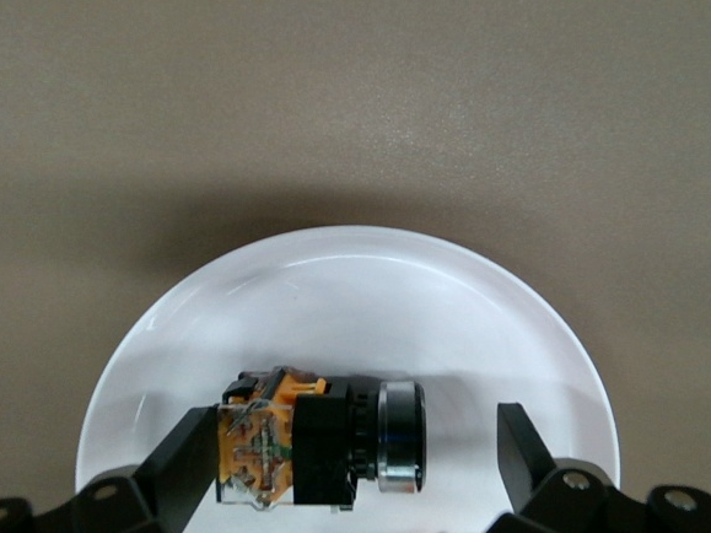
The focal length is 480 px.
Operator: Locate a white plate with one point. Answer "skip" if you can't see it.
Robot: (349,300)
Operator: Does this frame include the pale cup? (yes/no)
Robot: No
